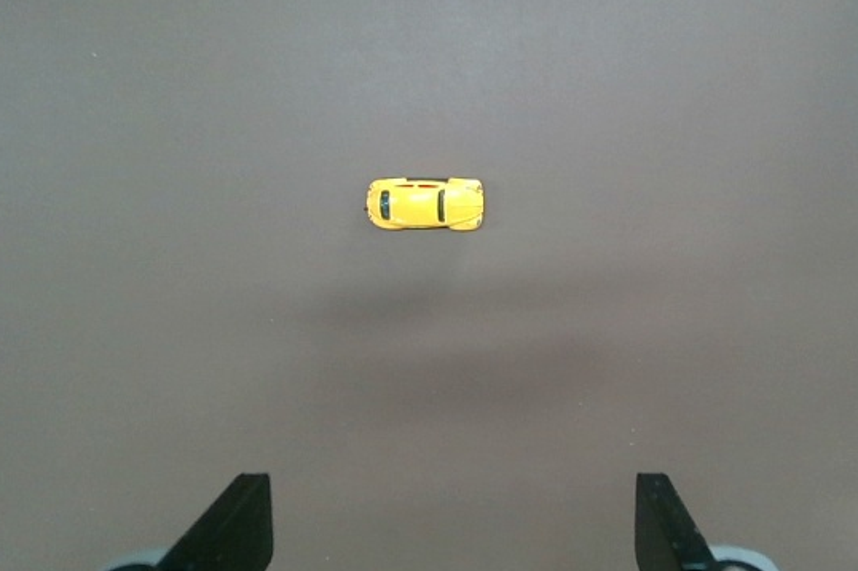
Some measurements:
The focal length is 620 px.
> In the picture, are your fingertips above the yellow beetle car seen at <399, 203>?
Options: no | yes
no
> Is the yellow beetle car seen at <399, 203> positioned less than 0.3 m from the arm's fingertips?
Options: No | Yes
No
